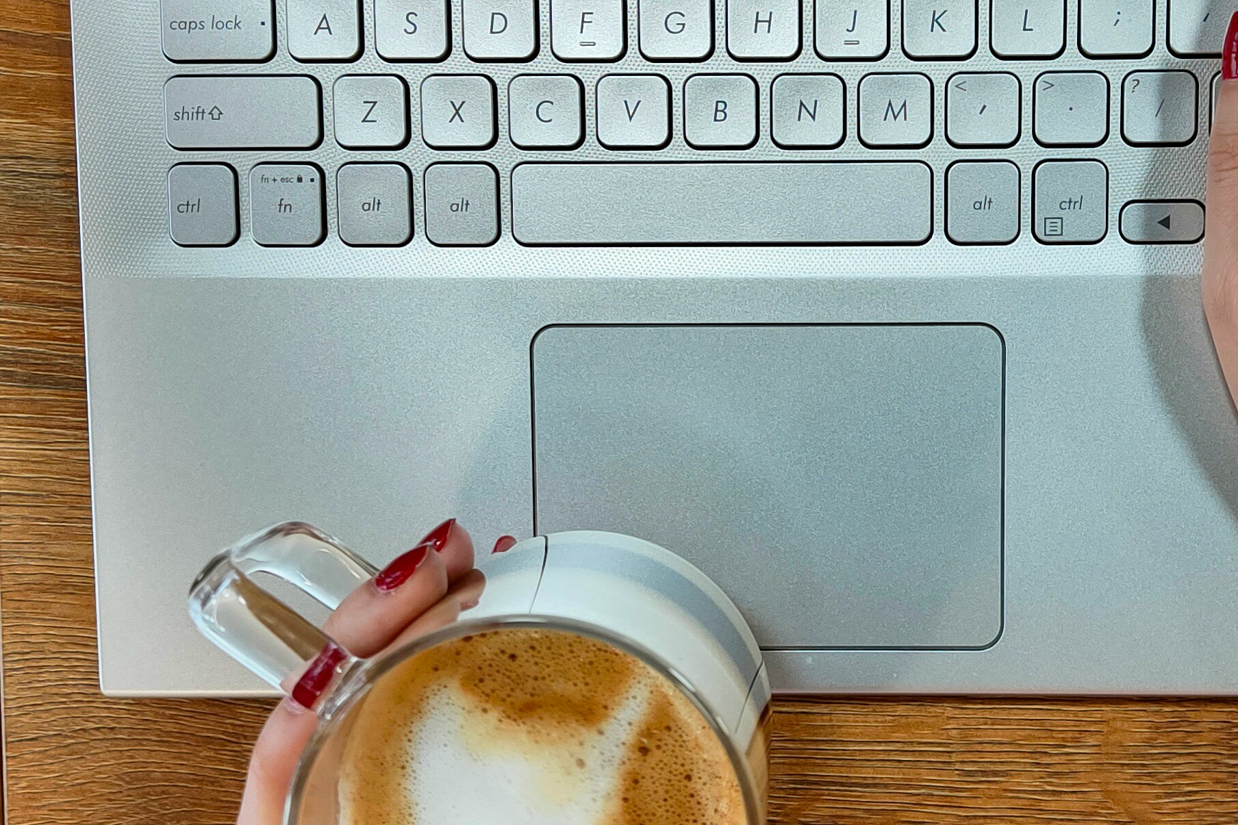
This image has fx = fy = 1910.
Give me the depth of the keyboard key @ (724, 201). 0.409 m.
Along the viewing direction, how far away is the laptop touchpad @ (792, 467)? 0.418 m.
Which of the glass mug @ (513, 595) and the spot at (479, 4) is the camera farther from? The spot at (479, 4).
